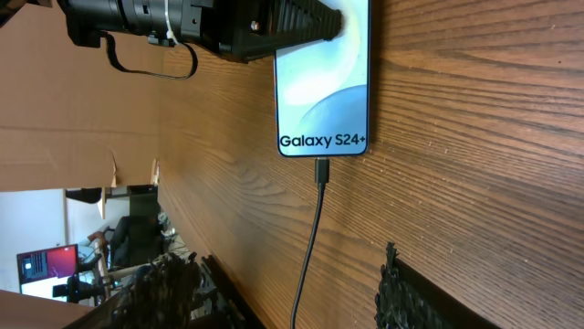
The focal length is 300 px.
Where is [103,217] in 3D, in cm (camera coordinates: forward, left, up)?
(316.8, 200.5, -58.2)

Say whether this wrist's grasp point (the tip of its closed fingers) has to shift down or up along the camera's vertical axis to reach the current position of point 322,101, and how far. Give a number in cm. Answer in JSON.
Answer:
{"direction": "up", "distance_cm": 8.3}

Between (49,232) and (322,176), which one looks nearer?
(322,176)

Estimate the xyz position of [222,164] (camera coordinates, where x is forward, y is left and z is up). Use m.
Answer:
(0.502, 0.114, -0.002)

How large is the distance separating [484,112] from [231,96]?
362 millimetres

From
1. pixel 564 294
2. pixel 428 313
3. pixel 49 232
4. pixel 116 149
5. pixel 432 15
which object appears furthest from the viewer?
pixel 49 232

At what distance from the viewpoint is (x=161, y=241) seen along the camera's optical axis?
10.489 feet

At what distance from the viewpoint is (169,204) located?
2.495ft

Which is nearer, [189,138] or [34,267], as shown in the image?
[189,138]

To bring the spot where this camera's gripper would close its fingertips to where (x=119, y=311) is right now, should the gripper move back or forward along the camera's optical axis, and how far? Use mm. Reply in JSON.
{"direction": "back", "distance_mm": 36}

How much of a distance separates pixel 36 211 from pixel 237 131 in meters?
3.509

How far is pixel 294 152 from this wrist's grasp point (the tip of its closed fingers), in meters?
0.156

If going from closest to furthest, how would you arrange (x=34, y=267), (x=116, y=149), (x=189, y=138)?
(x=189, y=138)
(x=116, y=149)
(x=34, y=267)

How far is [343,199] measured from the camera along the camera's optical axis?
0.286 meters

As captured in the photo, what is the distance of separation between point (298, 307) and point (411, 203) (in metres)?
0.200

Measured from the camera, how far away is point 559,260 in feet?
0.531

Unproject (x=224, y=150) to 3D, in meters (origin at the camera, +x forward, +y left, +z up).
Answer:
(0.491, 0.107, 0.021)

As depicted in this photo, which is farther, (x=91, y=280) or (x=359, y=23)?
(x=91, y=280)

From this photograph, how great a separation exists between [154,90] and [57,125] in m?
0.237

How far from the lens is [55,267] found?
1993 mm

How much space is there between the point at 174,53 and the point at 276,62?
556mm

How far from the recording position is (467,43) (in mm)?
195

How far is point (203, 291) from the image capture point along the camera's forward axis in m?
0.482

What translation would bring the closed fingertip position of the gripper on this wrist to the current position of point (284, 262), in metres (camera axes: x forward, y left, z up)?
(0.273, 0.007, -0.089)

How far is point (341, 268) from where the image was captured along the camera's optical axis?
29.0 centimetres

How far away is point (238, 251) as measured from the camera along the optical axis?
18.30 inches

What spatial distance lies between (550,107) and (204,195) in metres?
0.515
